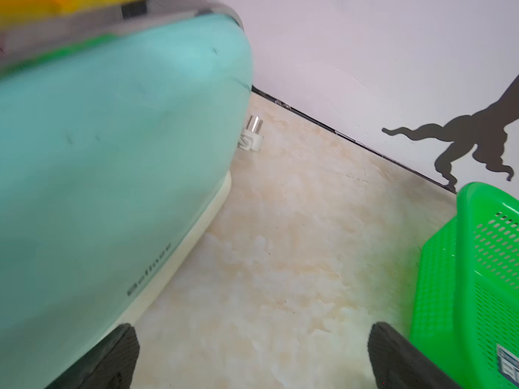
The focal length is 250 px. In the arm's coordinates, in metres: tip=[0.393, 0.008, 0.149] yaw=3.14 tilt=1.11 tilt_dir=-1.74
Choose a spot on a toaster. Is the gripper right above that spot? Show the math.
Toaster: at (48, 179)
Going straight down, the gripper lands at: (197, 363)
Gap right in the image ~ -0.077 m
Gap up in the image ~ 0.038 m
Image right, in the arm's axes = (cos(yaw), sin(yaw)) = (cos(3.14), sin(3.14)) = (-1.000, 0.002)
Image up, in the arm's axes = (-sin(yaw), cos(yaw)) = (-0.002, -1.000)
Move = gap right * image right + gap up * image up = -0.077 * (-1.000, 0.002) + 0.038 * (-0.002, -1.000) = (0.077, -0.038) m
Target = tip + move = (0.393, 0.008) + (0.077, -0.038) = (0.470, -0.030) m
Distance to move = sqrt(0.077**2 + (-0.038)**2) = 0.086 m
Lined up (within 0.02 m)? 0.086 >= 0.02, so no
